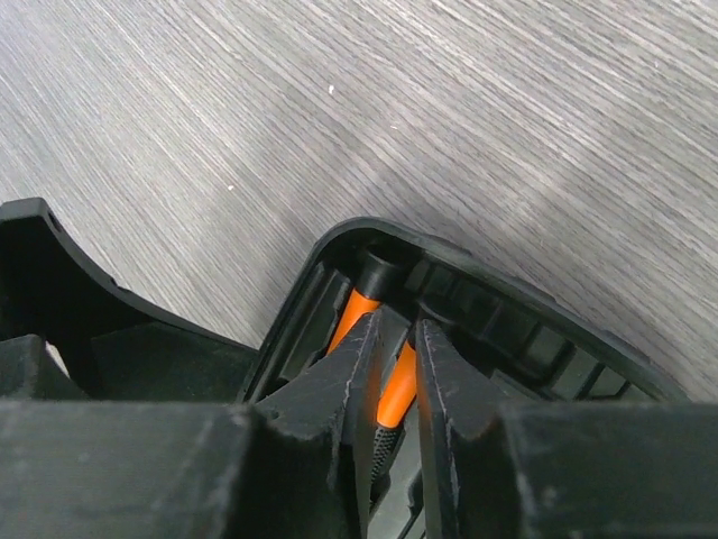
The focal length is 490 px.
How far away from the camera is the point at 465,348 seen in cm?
16.6

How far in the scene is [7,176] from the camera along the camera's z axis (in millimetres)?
373

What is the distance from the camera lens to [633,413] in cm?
3.2

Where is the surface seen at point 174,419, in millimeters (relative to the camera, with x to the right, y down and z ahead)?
(-13, 10, 35)

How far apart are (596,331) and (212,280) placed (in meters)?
0.188

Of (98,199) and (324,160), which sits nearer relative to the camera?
(324,160)

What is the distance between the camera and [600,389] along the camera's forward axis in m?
0.148

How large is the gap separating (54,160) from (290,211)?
8.07 inches

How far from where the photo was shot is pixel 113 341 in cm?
18.6

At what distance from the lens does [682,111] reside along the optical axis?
0.137 metres

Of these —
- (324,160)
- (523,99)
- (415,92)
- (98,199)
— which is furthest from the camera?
(98,199)

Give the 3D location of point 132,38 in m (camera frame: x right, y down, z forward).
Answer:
(-0.125, -0.129, 0.283)

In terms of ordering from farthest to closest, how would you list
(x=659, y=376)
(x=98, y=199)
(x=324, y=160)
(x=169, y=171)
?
(x=98, y=199) → (x=169, y=171) → (x=324, y=160) → (x=659, y=376)

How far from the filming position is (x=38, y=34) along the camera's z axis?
0.337 m

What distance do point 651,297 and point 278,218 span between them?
0.158 m

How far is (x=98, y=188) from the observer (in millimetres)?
310

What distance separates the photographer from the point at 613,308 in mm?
151

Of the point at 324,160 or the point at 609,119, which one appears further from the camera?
the point at 324,160

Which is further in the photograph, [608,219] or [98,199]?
[98,199]

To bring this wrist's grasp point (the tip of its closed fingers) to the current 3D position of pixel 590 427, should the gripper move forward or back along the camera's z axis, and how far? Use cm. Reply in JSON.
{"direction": "back", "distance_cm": 11.7}

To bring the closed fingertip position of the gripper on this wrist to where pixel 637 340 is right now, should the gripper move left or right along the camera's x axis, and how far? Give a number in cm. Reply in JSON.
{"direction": "right", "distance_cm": 7.8}

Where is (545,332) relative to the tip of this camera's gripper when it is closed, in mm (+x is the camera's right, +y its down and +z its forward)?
(50, 4, 7)

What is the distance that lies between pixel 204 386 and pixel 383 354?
85mm

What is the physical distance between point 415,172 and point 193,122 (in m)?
0.133

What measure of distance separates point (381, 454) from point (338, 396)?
0.097 m

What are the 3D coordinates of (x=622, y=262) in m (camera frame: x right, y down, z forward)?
(0.085, -0.002, 0.149)

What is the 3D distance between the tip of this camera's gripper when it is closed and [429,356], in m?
0.043
